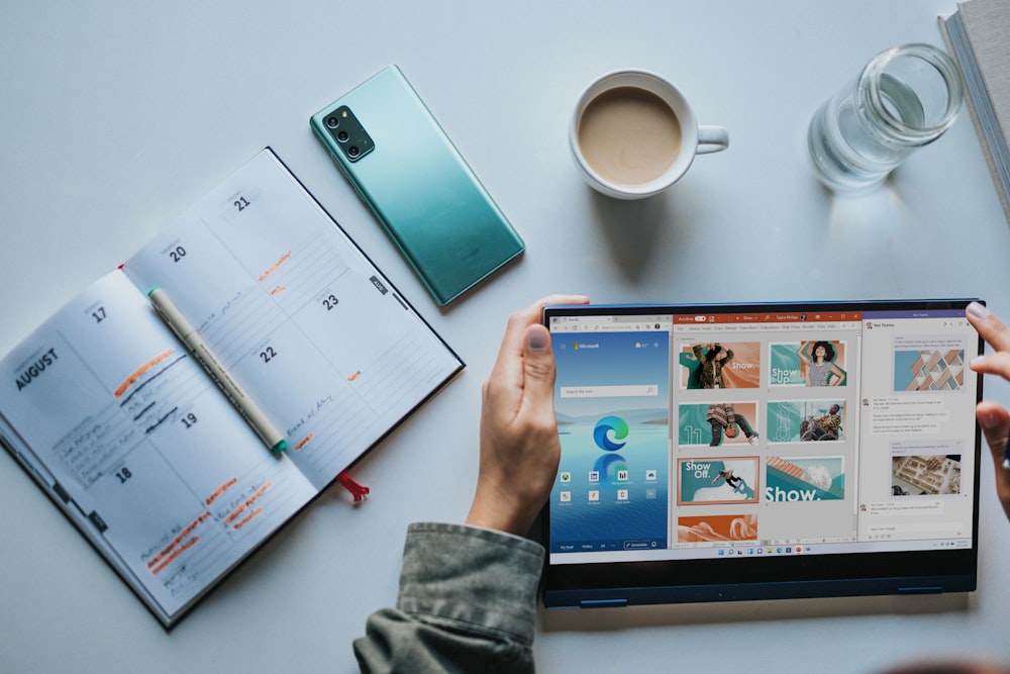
Q: Give me the depth of the white ceramic mug @ <637, 134>. Give it in meters.
A: Estimated at 0.638 m.
Q: What's the distance from my viewpoint to the laptop @ <764, 451> in meters?
A: About 0.644 m from the camera.
Q: what is distance of the glass of water @ <884, 116> to the camera
Give it in meters.
A: 0.616 m.
Q: Need depth of the teal smartphone @ <417, 185> from the camera. Give it in meters.
A: 0.663 m.
Q: What depth would a depth sensor at the camera report for the pen @ <216, 371> in meters?
A: It's about 0.646 m away.
Q: The spot at pixel <143, 70> — depth in meters?
A: Roughly 0.672 m.
Q: please estimate depth for the spot at pixel <601, 448>
Give it in meters.
A: Looks like 0.636 m.
